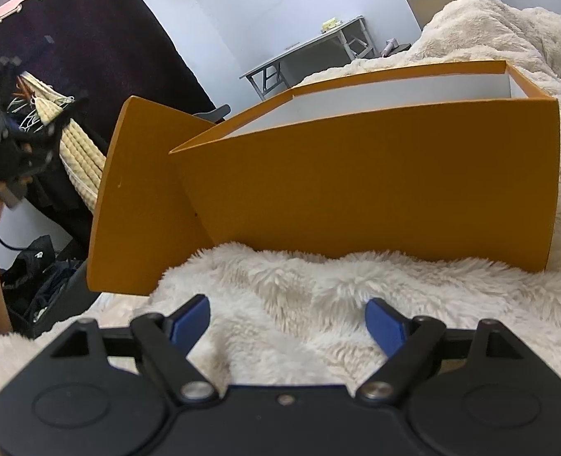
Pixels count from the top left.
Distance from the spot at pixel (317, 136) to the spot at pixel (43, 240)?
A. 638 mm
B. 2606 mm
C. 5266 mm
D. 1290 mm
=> D. 1290 mm
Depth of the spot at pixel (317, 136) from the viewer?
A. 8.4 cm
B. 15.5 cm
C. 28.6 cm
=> B. 15.5 cm
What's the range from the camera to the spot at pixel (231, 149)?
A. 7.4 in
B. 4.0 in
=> A. 7.4 in
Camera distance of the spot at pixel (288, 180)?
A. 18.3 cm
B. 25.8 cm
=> A. 18.3 cm
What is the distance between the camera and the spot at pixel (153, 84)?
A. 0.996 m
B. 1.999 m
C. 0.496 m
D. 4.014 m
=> B. 1.999 m
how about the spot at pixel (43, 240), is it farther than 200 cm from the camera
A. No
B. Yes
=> A. No
